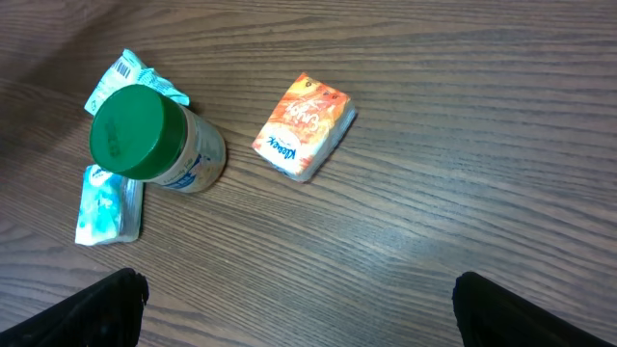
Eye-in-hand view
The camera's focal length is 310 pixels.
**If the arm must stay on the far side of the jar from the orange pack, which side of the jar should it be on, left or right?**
Left

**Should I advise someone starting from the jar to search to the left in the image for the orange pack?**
No

